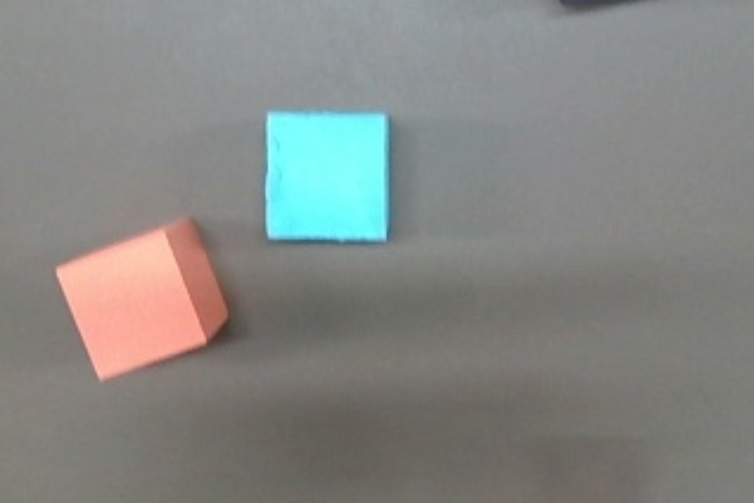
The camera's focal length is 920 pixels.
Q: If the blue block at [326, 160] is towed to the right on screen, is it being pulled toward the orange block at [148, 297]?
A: No.
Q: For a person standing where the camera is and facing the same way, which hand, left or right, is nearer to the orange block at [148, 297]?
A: Left.
